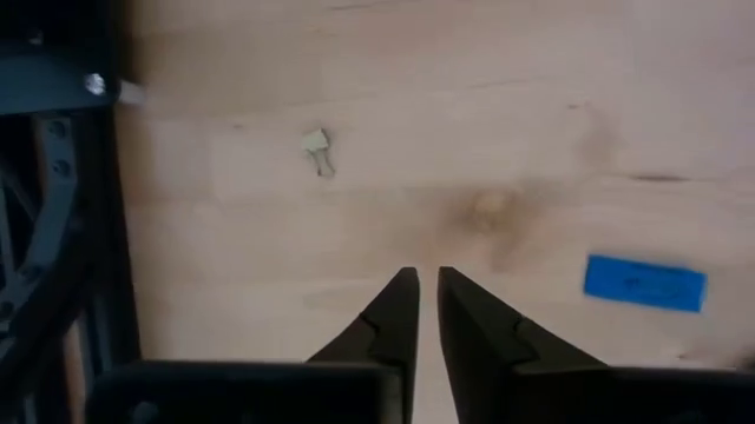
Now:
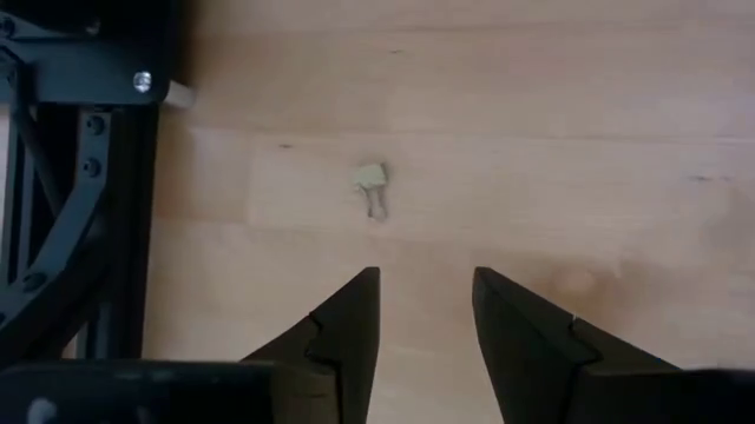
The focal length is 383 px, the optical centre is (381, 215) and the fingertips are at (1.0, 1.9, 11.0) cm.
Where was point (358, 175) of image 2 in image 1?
[305, 141]
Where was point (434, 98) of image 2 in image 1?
[358, 67]
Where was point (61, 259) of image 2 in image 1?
[51, 252]
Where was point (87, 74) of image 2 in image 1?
[40, 84]
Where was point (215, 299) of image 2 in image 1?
[199, 271]
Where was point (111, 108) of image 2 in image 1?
[69, 113]
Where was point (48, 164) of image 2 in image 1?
[16, 172]
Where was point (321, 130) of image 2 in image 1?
[266, 107]
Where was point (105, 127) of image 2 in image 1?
[66, 131]
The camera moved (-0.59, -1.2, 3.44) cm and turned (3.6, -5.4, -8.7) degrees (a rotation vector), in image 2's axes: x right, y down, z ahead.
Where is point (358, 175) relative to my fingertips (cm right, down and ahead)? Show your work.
In image 1: (305, 141)
Lens distortion: small
With the camera's turn undone = (305, 141) rotated by (-3.6, 5.4, 8.7) degrees = (352, 159)
Shift in y = 159 - 175 = -16 px
Pixels from centre = 159 - 215 = -56 px
Depth = (focal length * move down - pixels from centre * move ahead) / shift = (383 * (-1.2) - (-56) * 3.44) / (-16) = (-459.6 - (-192.64)) / (-16) = -266.96 / (-16) = 16.7 cm
Right of the camera = (x - centre x) * depth / focal length = (358 - 381) * 16.7 / 383 = -1.0 cm
Down from the camera = (y - centre y) * depth / focal length = (175 - 215) * 16.7 / 383 = -1.7 cm
From the fingertips = (right, down, depth) - fingertips = (-1.0, -1.7, 16.7) - (1.0, 1.9, 11.0) = (-2.0, -3.6, 5.7) cm
Is that point where the fingertips would close? no
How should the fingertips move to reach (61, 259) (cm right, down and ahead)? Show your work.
In image 1: (51, 252)
Lens distortion: small
With the camera's turn undone = (51, 252) rotated by (-3.6, 5.4, 8.7) degrees = (105, 228)
Shift in x = 105 - 61 = 44 px
Pixels from centre = 105 - 381 = -276 px
Depth = (focal length * move right - pixels from centre * move ahead) / shift = (383 * (-0.59) - (-276) * 3.44) / 44 = (-225.97 - (-949.44)) / 44 = 723.47 / 44 = 16.4 cm
Right of the camera ≈ -13.9 cm
Down from the camera ≈ 1.9 cm
From the fingertips = (right, down, depth) - fingertips = (-13.9, 1.9, 16.4) - (1.0, 1.9, 11.0) = (-14.9, 0.0, 5.4) cm
Is that point where the fingertips would close? no
